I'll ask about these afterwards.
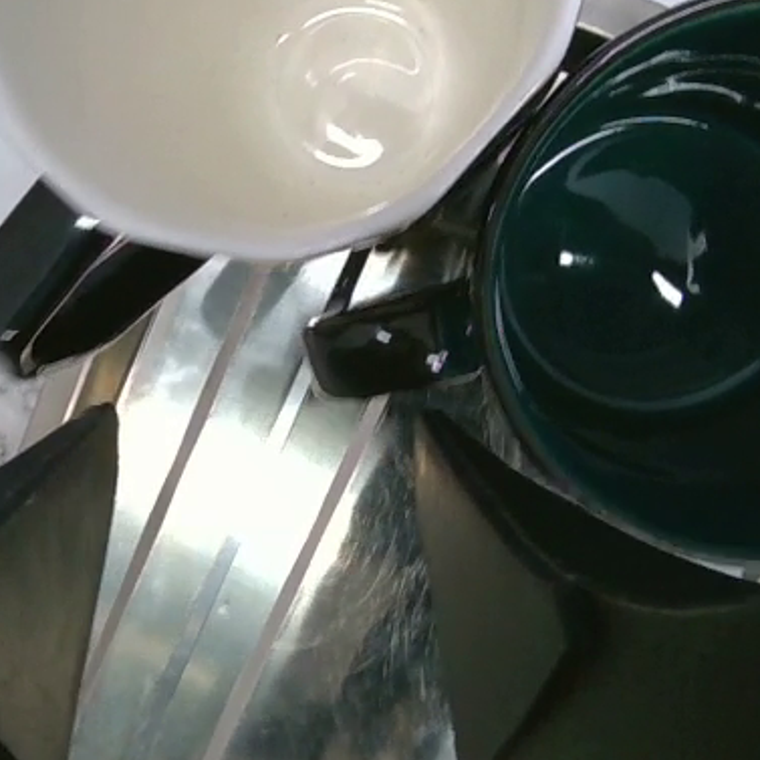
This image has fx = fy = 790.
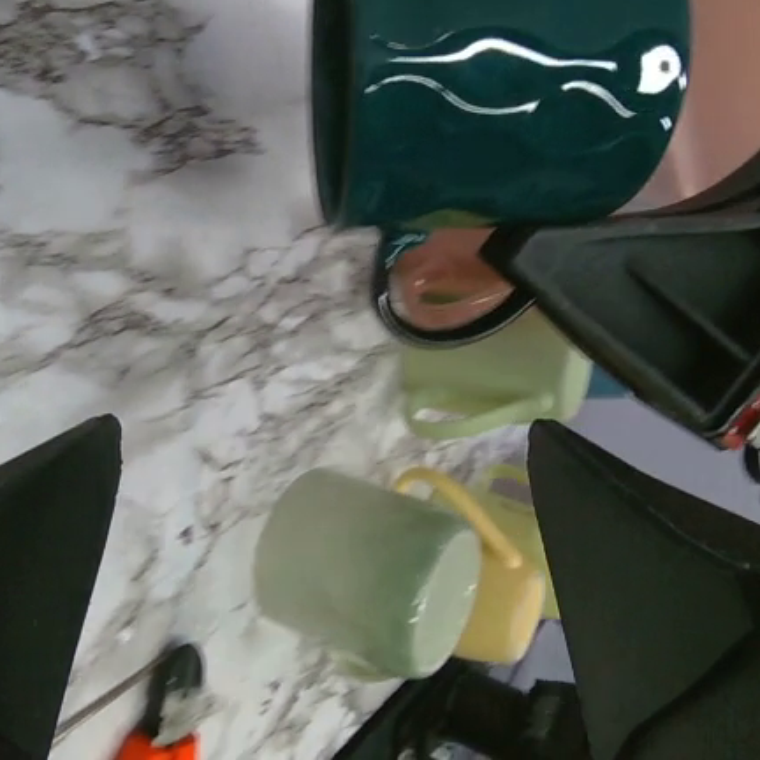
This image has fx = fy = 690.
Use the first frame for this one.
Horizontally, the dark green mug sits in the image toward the right.
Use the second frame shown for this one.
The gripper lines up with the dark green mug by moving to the right.
